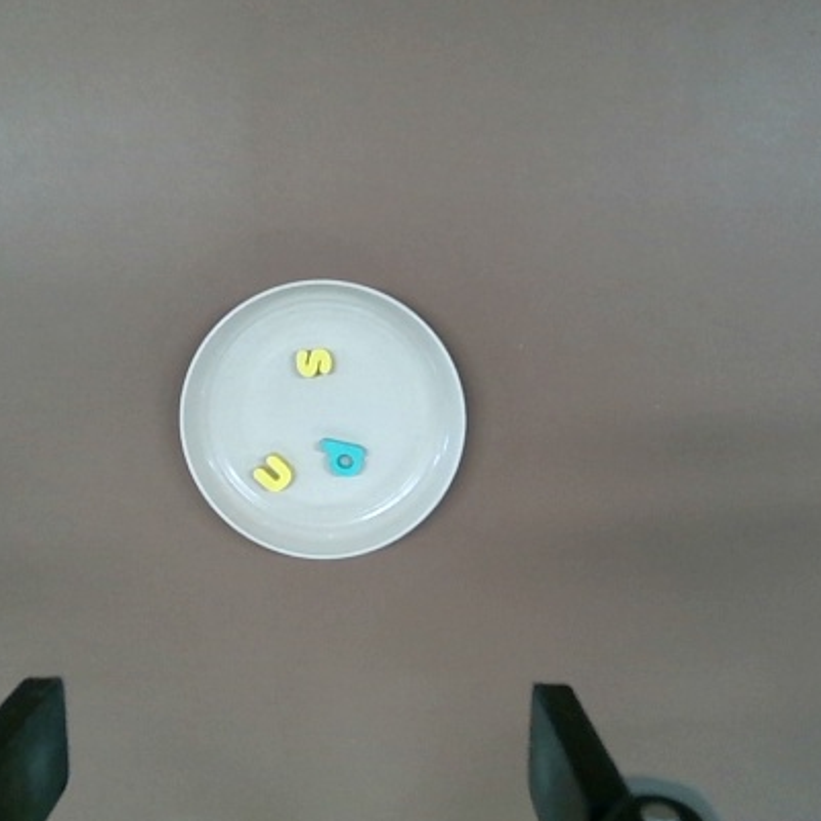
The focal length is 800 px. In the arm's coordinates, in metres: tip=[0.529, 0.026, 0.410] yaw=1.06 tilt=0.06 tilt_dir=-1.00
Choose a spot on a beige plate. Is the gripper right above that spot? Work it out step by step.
Beige plate: at (404, 359)
Spot straight below the gripper: (353, 398)
Error right in the image ≈ 0.036 m
Error up in the image ≈ 0.028 m
Image right, in the arm's axes = (cos(yaw), sin(yaw)) = (cos(1.06), sin(1.06)) = (0.489, 0.872)
Image up, in the arm's axes = (-sin(yaw), cos(yaw)) = (-0.872, 0.489)
Move = error right × image right + error up × image up = 0.036 × (0.489, 0.872) + 0.028 × (-0.872, 0.489) = (-0.007, 0.045) m
Goal = tip + move = (0.529, 0.026) + (-0.007, 0.045) = (0.522, 0.071) m
Length of the move = √((-0.007)² + 0.045²) = 0.046 m
Lined up (within 0.02 m)? 0.046 ≥ 0.02, so no
